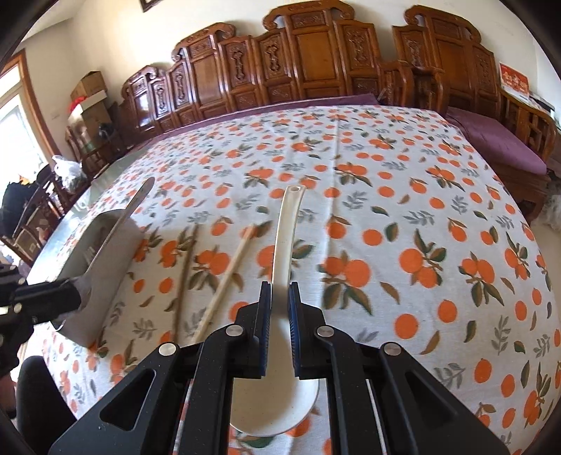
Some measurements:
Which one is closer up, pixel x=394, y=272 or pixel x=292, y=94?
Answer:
pixel x=394, y=272
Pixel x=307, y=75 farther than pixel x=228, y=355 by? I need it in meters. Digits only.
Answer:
0.876
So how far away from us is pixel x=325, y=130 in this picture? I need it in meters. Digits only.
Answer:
0.393
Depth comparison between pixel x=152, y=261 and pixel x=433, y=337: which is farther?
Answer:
pixel x=152, y=261
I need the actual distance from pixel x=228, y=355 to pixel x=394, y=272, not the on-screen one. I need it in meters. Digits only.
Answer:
0.158
